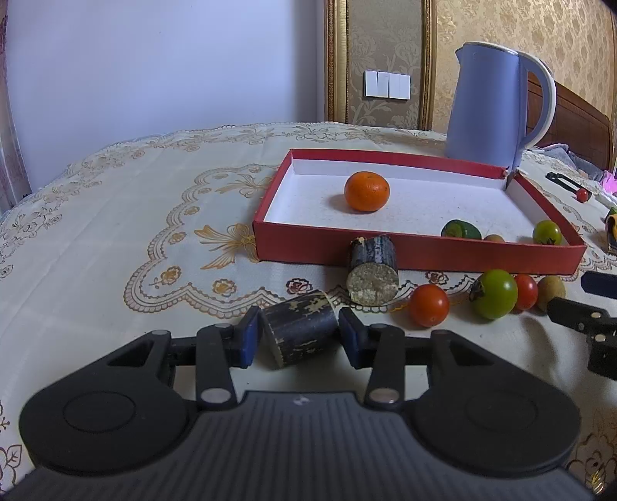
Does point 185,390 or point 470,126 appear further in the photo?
point 470,126

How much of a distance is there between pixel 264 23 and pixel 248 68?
0.167m

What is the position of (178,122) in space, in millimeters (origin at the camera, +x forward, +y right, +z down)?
(844, -413, -410)

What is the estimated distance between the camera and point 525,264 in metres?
0.187

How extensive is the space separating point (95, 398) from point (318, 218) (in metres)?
0.239

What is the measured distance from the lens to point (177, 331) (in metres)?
0.160

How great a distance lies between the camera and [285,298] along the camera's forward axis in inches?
7.44

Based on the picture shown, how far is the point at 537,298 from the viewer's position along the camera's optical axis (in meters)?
0.161

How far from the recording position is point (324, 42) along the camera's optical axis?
730 mm

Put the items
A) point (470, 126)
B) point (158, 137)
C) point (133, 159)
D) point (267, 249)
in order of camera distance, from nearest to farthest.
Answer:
point (267, 249), point (470, 126), point (133, 159), point (158, 137)

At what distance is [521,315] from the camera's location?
0.161m

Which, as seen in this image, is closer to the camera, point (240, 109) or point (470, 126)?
point (470, 126)

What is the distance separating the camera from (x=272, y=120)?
91.6 cm

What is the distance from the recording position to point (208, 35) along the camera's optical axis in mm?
709

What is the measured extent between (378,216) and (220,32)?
2.813 feet

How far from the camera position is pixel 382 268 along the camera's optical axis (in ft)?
0.552

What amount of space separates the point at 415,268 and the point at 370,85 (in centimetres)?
82.4

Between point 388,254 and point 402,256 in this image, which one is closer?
point 388,254

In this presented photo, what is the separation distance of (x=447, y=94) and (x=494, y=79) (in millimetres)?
704

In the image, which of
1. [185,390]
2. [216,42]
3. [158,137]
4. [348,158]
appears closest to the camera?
[185,390]

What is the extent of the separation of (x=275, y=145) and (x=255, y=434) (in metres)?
0.477

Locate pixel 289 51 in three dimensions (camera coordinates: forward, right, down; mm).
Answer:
(794, -41, -637)

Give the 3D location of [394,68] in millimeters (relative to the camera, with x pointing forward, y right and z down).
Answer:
(798, 312, -590)
